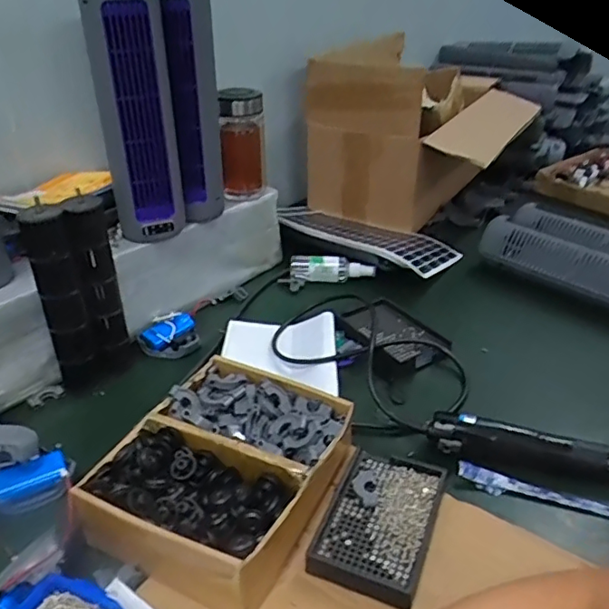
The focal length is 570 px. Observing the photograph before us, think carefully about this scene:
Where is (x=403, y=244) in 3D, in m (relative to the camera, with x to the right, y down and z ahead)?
(0.169, -0.102, 0.976)

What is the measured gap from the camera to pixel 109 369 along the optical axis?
2.368 ft

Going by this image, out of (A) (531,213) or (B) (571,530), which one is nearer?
(B) (571,530)

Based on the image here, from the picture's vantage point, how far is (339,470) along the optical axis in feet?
1.861

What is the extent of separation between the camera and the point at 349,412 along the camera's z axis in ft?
1.806

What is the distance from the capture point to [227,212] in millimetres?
832

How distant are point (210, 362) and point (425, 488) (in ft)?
0.824

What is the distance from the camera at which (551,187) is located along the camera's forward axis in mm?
1608

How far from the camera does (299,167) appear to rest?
3.768 feet

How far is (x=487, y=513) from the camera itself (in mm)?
521

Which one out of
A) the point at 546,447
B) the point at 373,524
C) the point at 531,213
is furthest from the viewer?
the point at 531,213

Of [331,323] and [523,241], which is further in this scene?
[523,241]

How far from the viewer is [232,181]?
87.5 cm

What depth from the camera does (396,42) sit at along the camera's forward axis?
1.201 metres

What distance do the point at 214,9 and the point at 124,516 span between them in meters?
1.580

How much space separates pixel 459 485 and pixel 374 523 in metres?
0.108

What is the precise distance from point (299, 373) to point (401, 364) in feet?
0.422

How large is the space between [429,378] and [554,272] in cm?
44.6

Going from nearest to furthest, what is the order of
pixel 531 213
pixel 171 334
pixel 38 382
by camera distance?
pixel 38 382 < pixel 171 334 < pixel 531 213

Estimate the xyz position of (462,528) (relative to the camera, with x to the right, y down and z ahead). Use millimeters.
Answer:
(142, 201, 512)

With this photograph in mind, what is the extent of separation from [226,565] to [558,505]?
32.7 cm

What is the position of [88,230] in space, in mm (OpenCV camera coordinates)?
(-230, -79, 609)

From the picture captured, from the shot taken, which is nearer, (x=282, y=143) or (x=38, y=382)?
(x=38, y=382)
